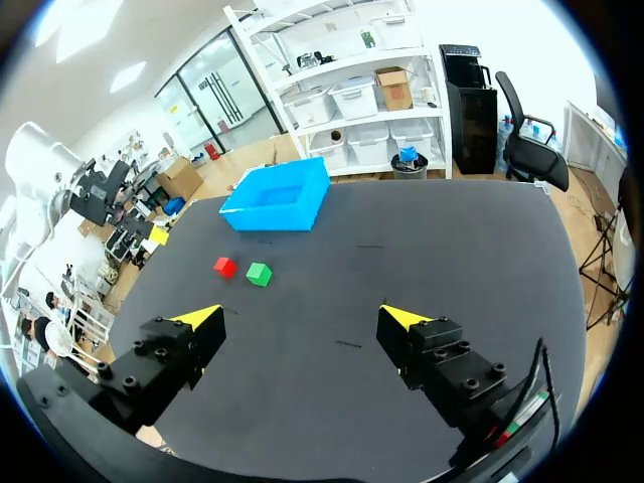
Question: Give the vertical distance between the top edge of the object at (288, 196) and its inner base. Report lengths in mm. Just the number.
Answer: 69

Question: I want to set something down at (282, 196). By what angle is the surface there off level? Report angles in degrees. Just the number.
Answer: 2

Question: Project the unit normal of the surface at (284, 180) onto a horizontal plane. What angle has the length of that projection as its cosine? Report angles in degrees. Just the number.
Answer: 6

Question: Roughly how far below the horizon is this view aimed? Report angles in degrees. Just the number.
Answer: 45

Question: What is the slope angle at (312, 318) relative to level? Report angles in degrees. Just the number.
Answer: 0

